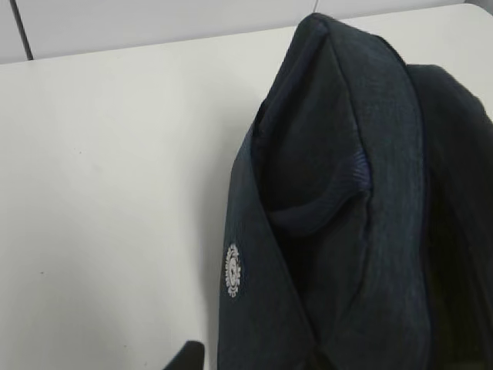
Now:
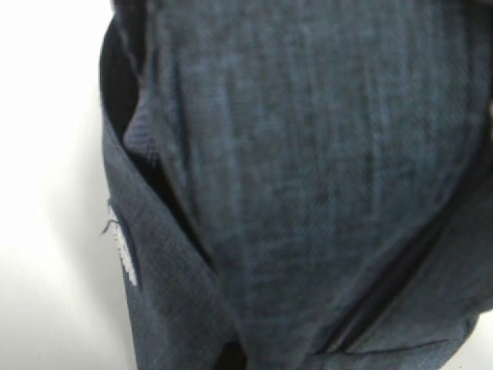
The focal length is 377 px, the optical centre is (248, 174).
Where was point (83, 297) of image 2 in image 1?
[198, 267]
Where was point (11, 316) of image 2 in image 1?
[155, 264]
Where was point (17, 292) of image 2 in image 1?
[162, 251]
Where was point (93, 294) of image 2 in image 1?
[204, 267]
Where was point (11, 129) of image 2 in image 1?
[179, 148]
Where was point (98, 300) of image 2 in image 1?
[206, 272]
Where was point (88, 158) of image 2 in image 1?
[219, 179]
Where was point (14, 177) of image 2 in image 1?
[174, 179]
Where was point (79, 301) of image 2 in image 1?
[195, 269]
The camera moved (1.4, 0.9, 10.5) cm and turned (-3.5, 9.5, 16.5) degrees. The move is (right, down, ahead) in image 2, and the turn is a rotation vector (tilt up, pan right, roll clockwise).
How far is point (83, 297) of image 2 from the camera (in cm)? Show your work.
In image 1: (198, 267)
Lens distortion: small
Without the rotation = (198, 267) rotated by (3.5, -9.5, -16.5) degrees = (161, 265)
Parallax in x = 161 − 83 = 78 px
Pixels from centre = 161 − 248 = -87 px
Depth = (focal length × move right − pixels from centre × move ahead) / parallax = (377 × 1.4 − (-87) × 10.5) / 78 = (527.8 − (-913.5)) / 78 = 1441.3 / 78 = 18.5 cm
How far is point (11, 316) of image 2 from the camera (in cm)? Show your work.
In image 1: (155, 264)
Lens distortion: small
Without the rotation = (155, 264) rotated by (3.5, -9.5, -16.5) degrees = (116, 277)
Parallax in x = 116 − 11 = 105 px
Pixels from centre = 116 − 248 = -132 px
Depth = (focal length × move right − pixels from centre × move ahead) / parallax = (377 × 1.4 − (-132) × 10.5) / 105 = (527.8 − (-1386)) / 105 = 1913.8 / 105 = 18.2 cm
